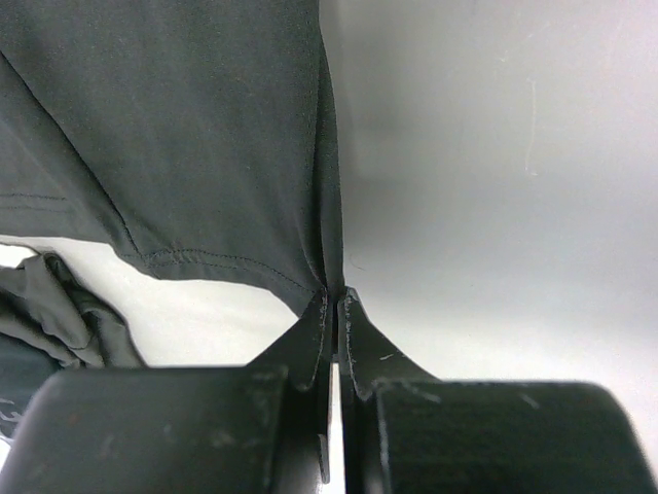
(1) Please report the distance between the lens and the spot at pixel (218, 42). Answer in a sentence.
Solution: The range from the camera to the spot at pixel (218, 42) is 0.111 m.
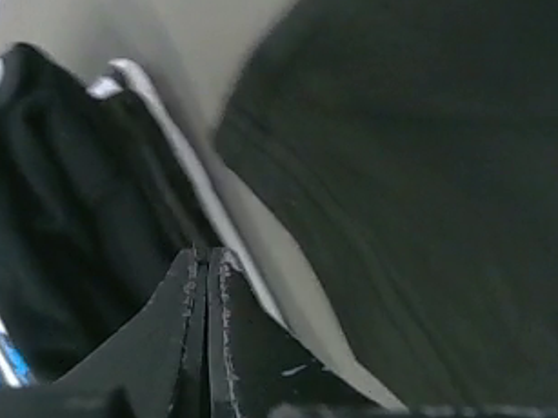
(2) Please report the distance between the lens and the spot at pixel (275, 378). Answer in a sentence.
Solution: The range from the camera to the spot at pixel (275, 378) is 0.082 m.
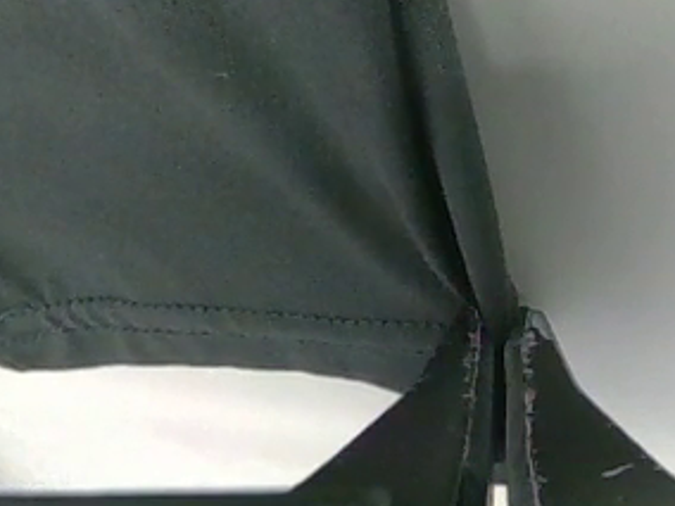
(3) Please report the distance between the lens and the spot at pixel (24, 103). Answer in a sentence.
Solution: The range from the camera to the spot at pixel (24, 103) is 0.155 m.
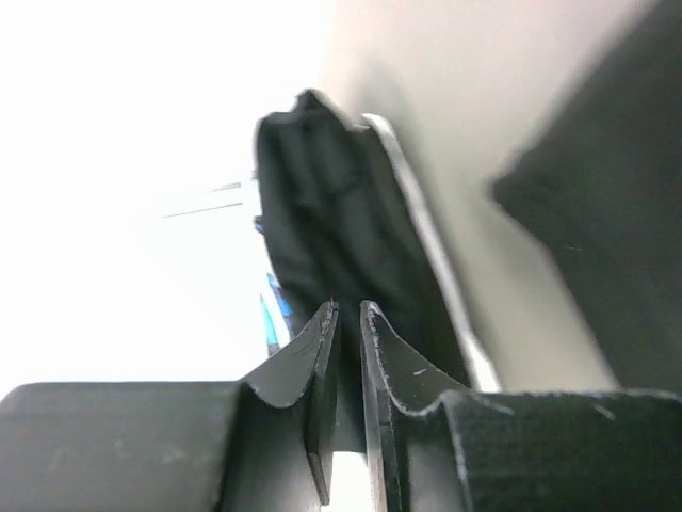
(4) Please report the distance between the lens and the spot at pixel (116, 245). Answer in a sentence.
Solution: The range from the camera to the spot at pixel (116, 245) is 0.407 m.
